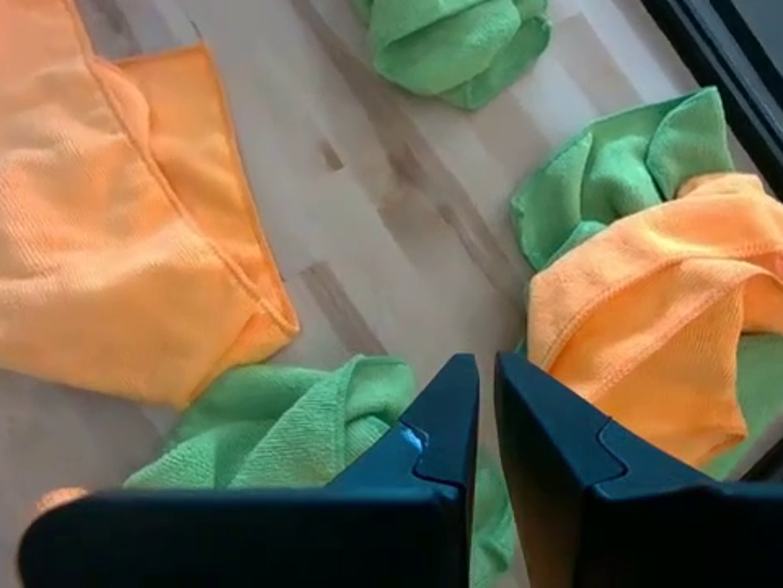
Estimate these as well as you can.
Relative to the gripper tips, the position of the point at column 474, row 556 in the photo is lower.
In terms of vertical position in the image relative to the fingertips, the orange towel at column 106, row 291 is further up.
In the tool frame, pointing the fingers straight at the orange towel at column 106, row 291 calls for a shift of 0.19 m left and 0.04 m down.
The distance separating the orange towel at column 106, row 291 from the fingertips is 0.25 m.
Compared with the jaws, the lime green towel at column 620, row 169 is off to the right.
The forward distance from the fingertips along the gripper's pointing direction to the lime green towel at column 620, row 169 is 0.27 m.
